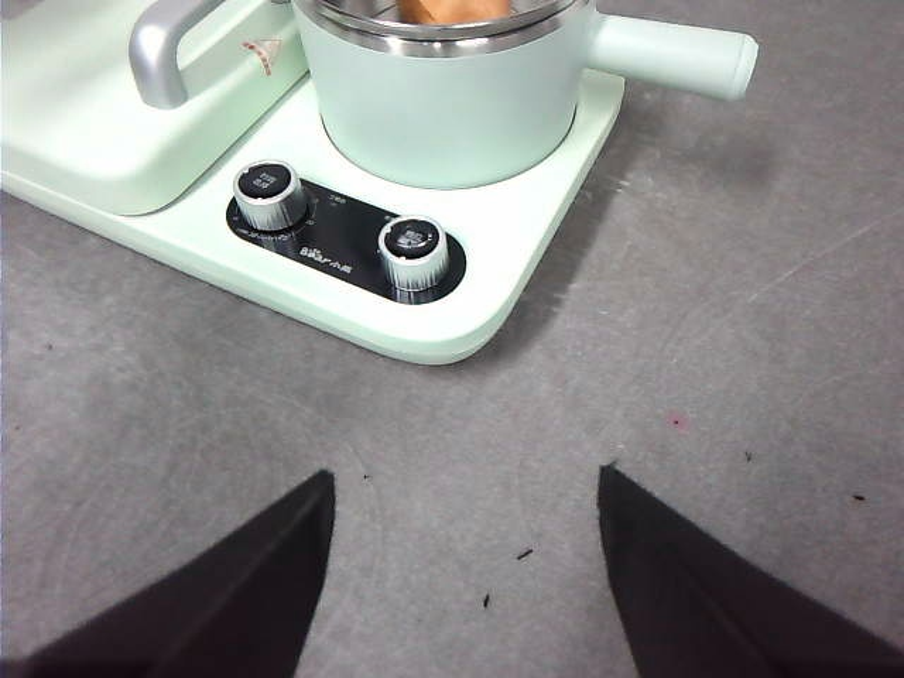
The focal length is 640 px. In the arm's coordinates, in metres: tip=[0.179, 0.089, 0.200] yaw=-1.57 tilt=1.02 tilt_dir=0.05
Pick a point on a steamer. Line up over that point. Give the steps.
Steamer: pixel (445, 106)
Going straight down, the gripper lands at: (493, 669)
Gap right in the image ≈ -0.015 m
Gap up in the image ≈ 0.221 m
Image right, in the arm's axes = (cos(yaw), sin(yaw)) = (cos(-1.57), sin(-1.57)) = (0.001, -1.000)
Image up, in the arm's axes = (-sin(yaw), cos(yaw)) = (1.000, 0.001)
Move = gap right × image right + gap up × image up = -0.015 × (0.001, -1.000) + 0.221 × (1.000, 0.001) = (0.221, 0.015) m
Goal = tip + move = (0.179, 0.089) + (0.221, 0.015) = (0.400, 0.104) m
Distance to move = √(0.221² + 0.015²) = 0.222 m
Lined up to begin with (within 0.02 m)? 0.222 ≥ 0.02, so no
